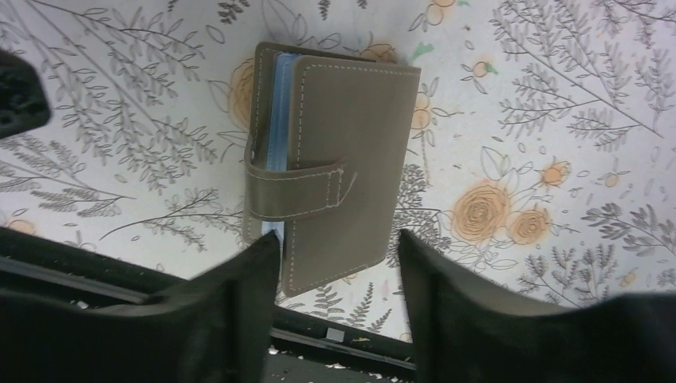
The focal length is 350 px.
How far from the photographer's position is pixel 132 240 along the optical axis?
18.1cm

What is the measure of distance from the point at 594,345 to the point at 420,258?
7.1cm

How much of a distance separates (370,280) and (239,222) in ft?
0.298

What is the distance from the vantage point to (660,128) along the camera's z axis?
22.3cm

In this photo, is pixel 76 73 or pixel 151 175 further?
pixel 151 175

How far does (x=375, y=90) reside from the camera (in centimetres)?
14.6

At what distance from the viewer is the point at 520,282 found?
25.1 cm

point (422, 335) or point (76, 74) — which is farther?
point (76, 74)

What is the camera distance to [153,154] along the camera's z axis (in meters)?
0.167

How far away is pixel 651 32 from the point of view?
19.6 cm

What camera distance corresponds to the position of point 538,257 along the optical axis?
0.245 m

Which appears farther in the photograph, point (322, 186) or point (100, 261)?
point (100, 261)

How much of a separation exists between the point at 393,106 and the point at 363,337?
6.51 inches

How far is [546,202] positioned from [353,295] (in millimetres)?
142

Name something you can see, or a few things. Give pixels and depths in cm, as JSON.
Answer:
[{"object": "card holder", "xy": [343, 159], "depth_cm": 14.8}]

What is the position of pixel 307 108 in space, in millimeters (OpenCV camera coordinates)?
(-13, -32, 128)

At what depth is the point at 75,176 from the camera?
164 millimetres

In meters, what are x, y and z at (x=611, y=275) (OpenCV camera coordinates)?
(0.212, 0.063, 0.268)
